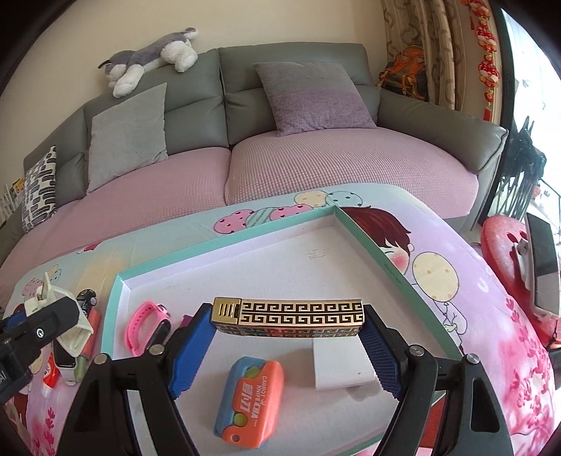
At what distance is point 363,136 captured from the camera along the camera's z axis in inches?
23.77

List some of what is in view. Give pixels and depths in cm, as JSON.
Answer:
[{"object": "tray", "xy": [119, 281], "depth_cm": 20.5}, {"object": "patterned bar", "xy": [291, 316], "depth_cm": 10.2}]

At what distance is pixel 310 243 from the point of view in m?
0.252

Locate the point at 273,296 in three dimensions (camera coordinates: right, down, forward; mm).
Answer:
(-11, 47, 203)

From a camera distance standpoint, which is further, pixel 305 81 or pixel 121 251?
pixel 305 81

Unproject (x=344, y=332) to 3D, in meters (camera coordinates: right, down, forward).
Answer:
(0.031, 0.044, 0.104)

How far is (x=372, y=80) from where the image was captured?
0.817m

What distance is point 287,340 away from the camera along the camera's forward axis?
16.9 cm

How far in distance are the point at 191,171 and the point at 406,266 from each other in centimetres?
55.7

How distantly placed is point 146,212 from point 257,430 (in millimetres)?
451

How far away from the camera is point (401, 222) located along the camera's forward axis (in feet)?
0.851

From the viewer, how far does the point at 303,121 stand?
0.654 m

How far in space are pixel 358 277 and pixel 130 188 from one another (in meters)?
0.636

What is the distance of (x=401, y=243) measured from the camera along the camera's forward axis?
0.230 meters

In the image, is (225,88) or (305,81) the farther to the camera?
(225,88)

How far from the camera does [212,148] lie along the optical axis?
29.90 inches

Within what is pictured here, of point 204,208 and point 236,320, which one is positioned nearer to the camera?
point 236,320

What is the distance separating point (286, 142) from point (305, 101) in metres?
0.223
